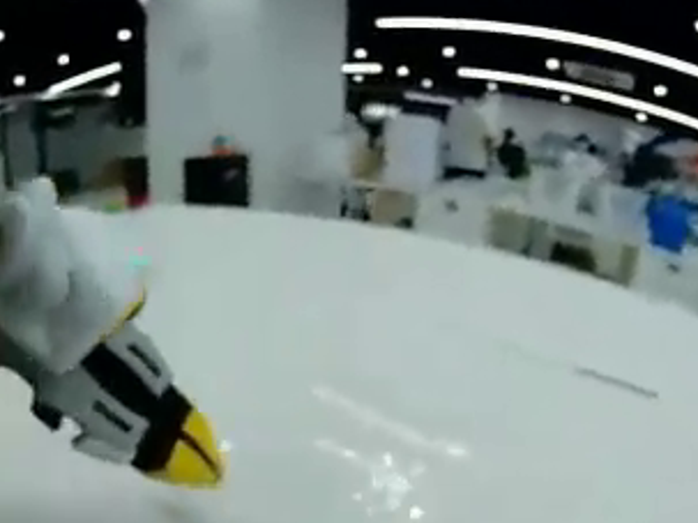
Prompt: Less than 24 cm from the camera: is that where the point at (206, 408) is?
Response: no

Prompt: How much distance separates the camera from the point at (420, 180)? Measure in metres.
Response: approx. 2.475 m

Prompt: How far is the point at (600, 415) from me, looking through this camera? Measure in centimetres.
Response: approx. 46.1 cm

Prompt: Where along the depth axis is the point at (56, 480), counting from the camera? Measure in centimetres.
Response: approx. 29.6 cm

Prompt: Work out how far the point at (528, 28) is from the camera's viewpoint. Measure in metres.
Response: approx. 4.146 m

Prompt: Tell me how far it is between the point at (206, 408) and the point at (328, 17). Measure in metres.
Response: approx. 2.824 m

